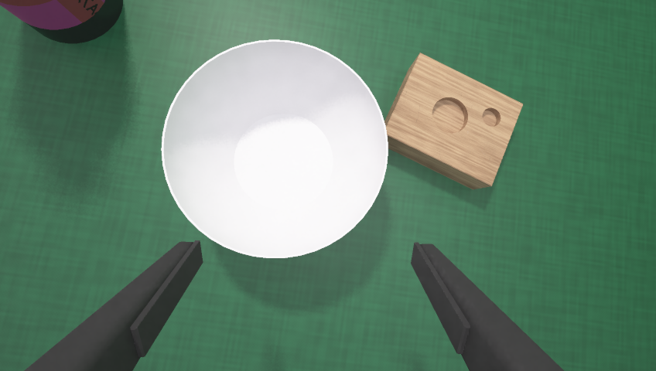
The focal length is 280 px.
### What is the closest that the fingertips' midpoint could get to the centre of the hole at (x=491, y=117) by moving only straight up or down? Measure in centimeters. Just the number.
15.1

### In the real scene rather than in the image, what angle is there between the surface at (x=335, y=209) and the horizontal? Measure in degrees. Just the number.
56

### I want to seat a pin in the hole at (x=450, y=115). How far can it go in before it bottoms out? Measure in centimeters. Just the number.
0.5

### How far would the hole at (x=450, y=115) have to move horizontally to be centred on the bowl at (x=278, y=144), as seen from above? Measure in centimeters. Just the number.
11.7

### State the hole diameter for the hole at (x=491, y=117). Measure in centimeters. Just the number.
1.3

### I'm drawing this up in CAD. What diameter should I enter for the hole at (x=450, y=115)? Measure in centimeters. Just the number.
2.6

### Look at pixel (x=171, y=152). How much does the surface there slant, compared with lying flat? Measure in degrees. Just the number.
77

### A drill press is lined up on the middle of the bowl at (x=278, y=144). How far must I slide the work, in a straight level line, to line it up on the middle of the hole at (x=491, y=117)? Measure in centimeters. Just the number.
14.6

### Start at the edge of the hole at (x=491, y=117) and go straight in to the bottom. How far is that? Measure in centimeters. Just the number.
0.5

